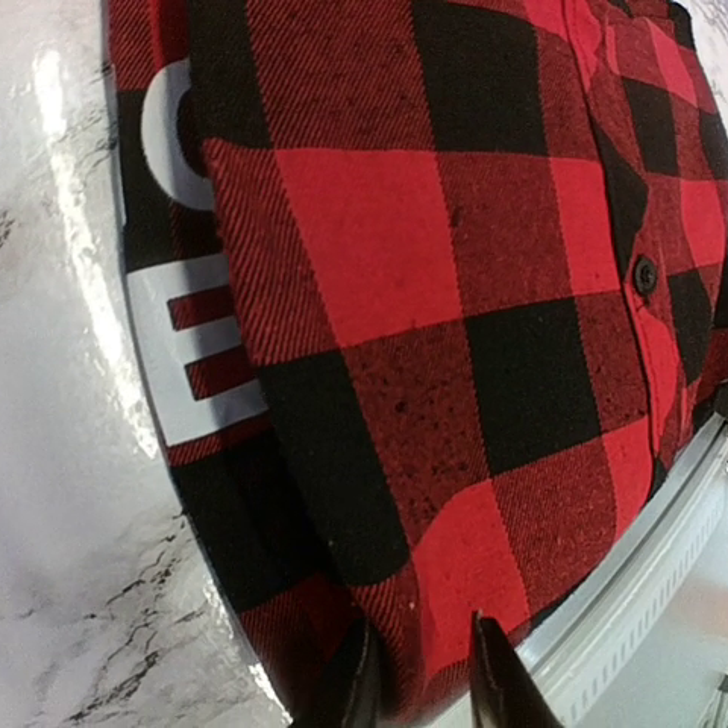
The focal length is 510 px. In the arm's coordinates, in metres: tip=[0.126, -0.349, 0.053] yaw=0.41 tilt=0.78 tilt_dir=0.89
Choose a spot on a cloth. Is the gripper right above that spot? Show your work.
Cloth: at (476, 193)
Spot straight below the gripper: (401, 625)
Error right in the picture ≈ 0.033 m
Error up in the picture ≈ 0.094 m
Picture right, in the arm's axes = (cos(yaw), sin(yaw)) = (cos(0.41), sin(0.41)) = (0.917, 0.399)
Picture up, in the arm's axes = (-sin(yaw), cos(yaw)) = (-0.399, 0.917)
Move = error right · picture right + error up · picture up = 0.033 · (0.917, 0.399) + 0.094 · (-0.399, 0.917) = (-0.007, 0.099) m
New position = tip + move = (0.126, -0.349) + (-0.007, 0.099) = (0.119, -0.250) m
Distance to move = √((-0.007)² + 0.099²) = 0.099 m
Lined up (within 0.02 m)? 0.099 ≥ 0.02, so no
